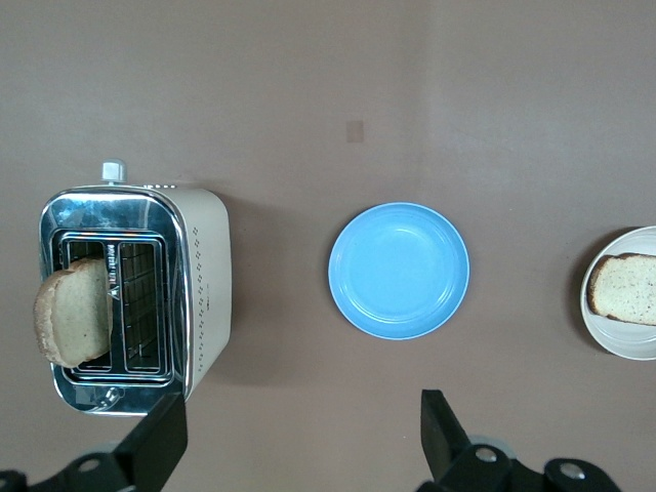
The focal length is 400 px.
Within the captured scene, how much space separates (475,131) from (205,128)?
37.6 cm

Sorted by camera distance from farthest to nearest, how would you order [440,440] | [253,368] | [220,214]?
[253,368] > [220,214] > [440,440]

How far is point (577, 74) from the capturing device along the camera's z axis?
0.536m

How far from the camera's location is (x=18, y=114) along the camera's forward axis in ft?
1.814

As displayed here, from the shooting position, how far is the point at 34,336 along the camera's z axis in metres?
0.605

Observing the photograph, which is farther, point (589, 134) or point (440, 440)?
point (589, 134)

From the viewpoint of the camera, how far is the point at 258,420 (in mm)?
623

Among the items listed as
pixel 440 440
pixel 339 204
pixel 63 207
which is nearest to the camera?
pixel 440 440

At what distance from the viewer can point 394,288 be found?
58.0 cm

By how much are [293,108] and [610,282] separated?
51.2 cm

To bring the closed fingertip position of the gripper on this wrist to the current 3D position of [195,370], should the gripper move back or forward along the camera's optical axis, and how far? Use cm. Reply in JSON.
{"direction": "forward", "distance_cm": 27.3}

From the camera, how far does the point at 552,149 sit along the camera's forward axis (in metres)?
0.552

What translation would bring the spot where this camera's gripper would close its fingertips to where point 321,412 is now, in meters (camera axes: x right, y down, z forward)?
(-0.005, 0.191, 0.455)

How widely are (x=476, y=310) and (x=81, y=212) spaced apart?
1.708ft

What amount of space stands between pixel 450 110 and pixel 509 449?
52.9 cm

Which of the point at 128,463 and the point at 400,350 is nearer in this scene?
the point at 128,463

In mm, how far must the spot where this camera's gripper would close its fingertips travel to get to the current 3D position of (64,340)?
326

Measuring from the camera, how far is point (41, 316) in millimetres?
361

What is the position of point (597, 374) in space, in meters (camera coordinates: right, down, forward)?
(0.408, 0.191, 0.604)

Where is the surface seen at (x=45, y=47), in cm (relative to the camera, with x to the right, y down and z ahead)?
(-39.0, -27.7, 53.8)

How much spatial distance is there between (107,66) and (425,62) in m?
0.437

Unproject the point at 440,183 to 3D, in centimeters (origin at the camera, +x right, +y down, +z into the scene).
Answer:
(15.4, -9.4, 56.2)

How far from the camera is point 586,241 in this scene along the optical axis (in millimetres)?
572

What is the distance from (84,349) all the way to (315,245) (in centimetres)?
30.8

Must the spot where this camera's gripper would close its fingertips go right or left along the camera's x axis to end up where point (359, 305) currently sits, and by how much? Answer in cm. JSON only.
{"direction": "right", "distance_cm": 5.1}

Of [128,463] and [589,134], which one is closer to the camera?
[128,463]

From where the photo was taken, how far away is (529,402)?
24.12 inches
